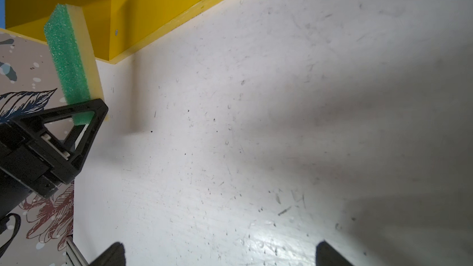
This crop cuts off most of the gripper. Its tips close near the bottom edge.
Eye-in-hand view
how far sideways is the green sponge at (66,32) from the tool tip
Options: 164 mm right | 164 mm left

164 mm left

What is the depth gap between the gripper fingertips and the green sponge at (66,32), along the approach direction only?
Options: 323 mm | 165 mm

165 mm

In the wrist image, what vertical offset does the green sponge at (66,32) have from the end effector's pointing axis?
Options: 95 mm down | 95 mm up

95 mm up

